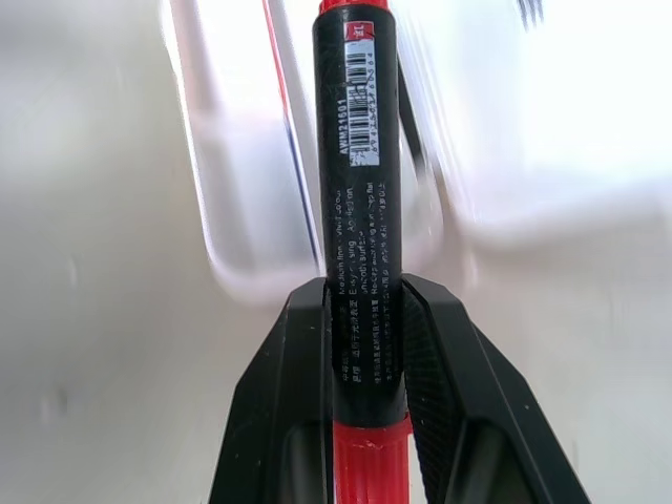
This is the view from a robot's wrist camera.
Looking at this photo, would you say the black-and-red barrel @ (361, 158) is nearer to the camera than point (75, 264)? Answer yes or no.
yes
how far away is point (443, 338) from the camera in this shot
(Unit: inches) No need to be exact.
3 in or so.
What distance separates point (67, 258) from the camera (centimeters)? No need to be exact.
15 cm.
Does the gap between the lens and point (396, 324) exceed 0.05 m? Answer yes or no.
yes
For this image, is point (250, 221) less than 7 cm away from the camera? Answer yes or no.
no
